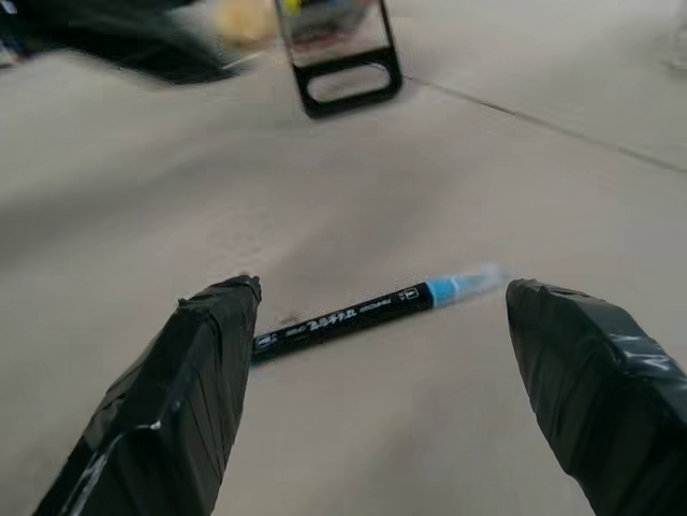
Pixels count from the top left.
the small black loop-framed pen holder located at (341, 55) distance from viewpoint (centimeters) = 29.7
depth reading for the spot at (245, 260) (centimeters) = 21.5
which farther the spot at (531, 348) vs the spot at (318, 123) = spot at (318, 123)
